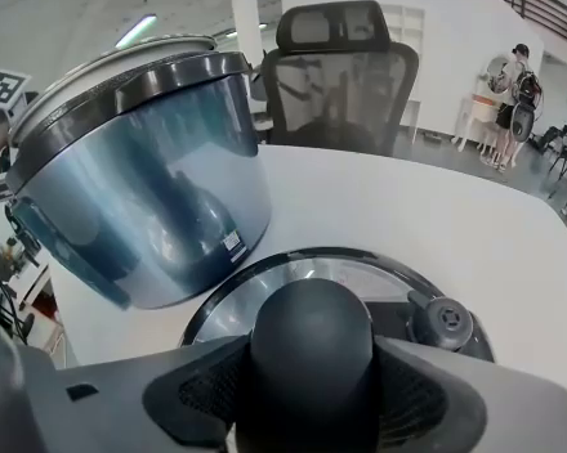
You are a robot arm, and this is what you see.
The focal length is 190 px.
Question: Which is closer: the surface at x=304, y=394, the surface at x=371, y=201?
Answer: the surface at x=304, y=394

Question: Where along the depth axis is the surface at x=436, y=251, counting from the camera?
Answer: 19.8 cm

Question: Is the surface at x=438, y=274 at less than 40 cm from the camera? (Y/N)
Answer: Y

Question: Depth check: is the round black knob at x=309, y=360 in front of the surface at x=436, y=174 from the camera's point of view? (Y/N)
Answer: Y

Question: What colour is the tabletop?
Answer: White

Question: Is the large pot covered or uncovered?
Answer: The pot is uncovered, with its lid off.

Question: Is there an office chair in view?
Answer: Yes, behind the table.

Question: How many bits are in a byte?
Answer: Eight bits

